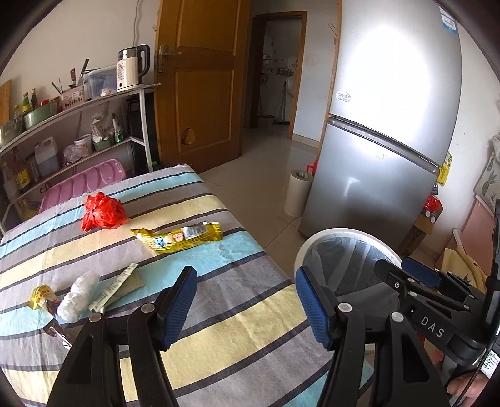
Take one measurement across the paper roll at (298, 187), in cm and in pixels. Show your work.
Real size ≈ 26.7 cm
Edges: (293, 216), (302, 170)
Size in pixels = √((302 - 293)² + (216 - 170)²) = 47 px
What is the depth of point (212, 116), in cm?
125.5
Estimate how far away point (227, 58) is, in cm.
102.7
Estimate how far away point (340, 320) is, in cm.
6.7
